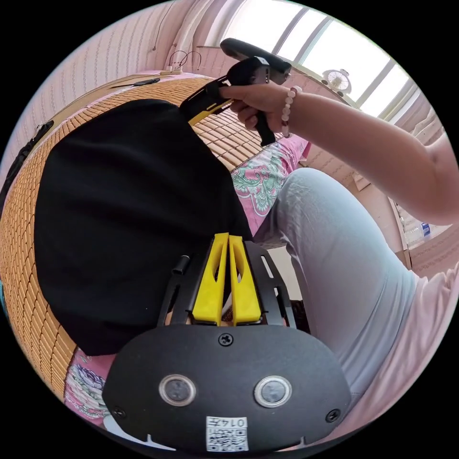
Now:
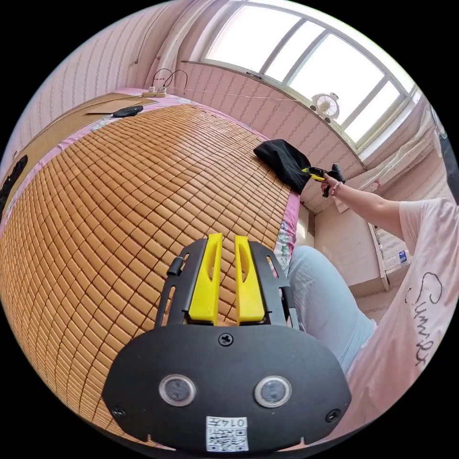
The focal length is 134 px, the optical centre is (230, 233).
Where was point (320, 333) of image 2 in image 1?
[332, 240]
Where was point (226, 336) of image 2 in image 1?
on the gripper
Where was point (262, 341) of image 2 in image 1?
on the gripper
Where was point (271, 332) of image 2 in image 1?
on the gripper
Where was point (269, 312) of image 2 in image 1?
on the gripper
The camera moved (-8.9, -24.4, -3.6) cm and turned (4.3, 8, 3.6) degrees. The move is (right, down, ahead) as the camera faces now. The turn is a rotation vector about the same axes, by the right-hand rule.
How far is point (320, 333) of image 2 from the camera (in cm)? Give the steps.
Same point in image 1: (332, 240)
Lens distortion: too large to triangulate
Estimated depth ≈ 24.6 cm
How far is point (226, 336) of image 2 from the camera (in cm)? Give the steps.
Same point in image 1: it moves with the camera, so can't triangulate
Estimated depth ≈ 4.8 cm
